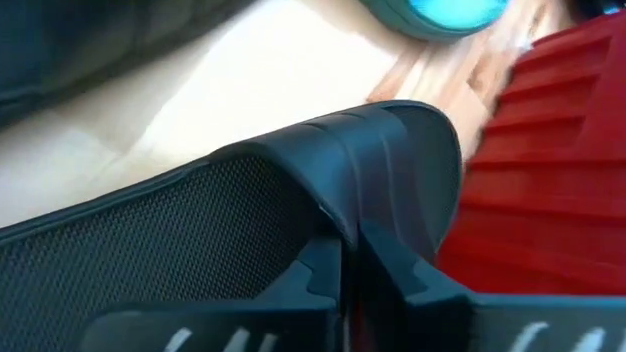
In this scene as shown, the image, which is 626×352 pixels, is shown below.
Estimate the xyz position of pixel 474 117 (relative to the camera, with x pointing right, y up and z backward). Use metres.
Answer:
(0.113, 0.041, -0.223)

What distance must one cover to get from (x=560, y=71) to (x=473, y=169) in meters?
0.084

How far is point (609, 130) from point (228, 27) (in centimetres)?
19.0

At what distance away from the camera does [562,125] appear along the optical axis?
0.586ft

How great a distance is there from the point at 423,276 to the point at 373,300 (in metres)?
0.014

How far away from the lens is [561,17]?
276 mm

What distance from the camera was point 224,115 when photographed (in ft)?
0.464

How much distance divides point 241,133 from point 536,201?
15.3cm

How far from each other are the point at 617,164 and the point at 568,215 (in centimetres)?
3.1

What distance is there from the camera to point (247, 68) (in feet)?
0.486

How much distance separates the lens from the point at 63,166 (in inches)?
4.50

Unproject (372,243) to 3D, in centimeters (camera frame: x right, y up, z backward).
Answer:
(1.5, -1.7, -8.3)

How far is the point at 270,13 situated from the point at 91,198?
0.111 meters

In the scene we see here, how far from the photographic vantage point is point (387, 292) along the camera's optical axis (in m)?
0.064

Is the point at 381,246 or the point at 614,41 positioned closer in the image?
the point at 381,246

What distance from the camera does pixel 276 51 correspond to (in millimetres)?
156

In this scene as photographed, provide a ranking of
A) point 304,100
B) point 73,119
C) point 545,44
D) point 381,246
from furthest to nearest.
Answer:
point 545,44 → point 304,100 → point 73,119 → point 381,246

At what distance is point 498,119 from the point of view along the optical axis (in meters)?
0.219

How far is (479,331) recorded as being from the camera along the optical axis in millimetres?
35

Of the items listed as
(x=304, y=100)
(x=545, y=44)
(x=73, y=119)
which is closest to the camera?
(x=73, y=119)

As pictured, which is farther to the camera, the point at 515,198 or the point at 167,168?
the point at 515,198

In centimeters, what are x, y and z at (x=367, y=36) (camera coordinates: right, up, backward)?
(3.1, 7.9, -18.3)

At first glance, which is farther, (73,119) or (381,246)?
(73,119)
